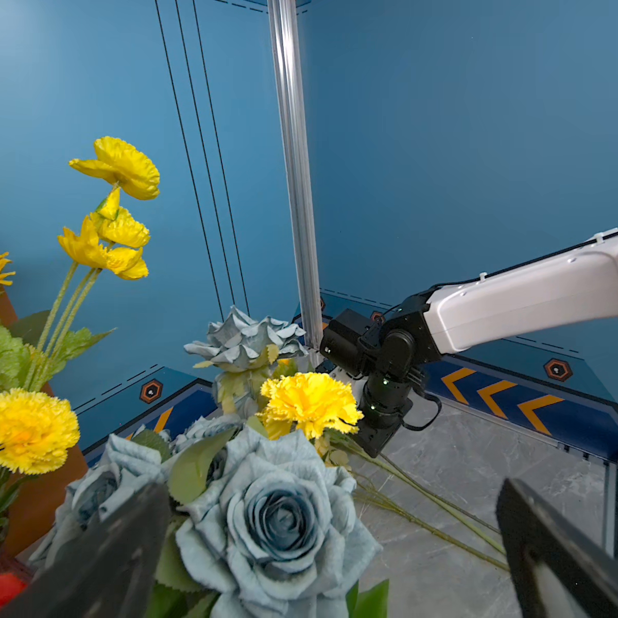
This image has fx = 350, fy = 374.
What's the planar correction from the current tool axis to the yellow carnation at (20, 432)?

0.236 m left, 0.111 m down

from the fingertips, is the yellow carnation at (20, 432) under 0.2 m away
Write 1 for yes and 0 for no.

0

